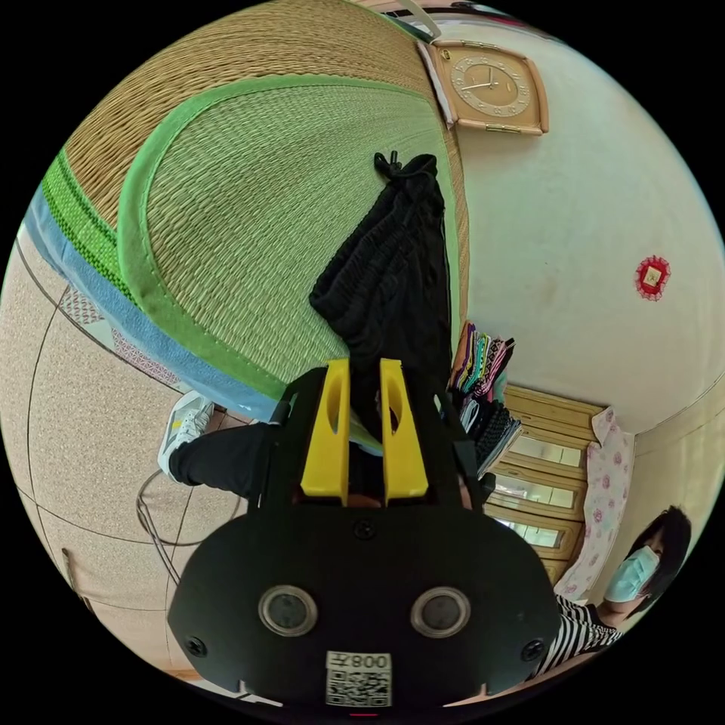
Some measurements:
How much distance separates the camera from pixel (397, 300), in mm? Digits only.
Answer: 220
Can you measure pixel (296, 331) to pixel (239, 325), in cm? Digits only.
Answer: 4.4
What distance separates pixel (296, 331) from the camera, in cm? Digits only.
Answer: 14.4
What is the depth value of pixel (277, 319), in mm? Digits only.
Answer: 128
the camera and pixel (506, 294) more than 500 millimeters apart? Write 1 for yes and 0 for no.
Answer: 1
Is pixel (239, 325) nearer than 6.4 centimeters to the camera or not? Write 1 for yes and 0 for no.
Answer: 0
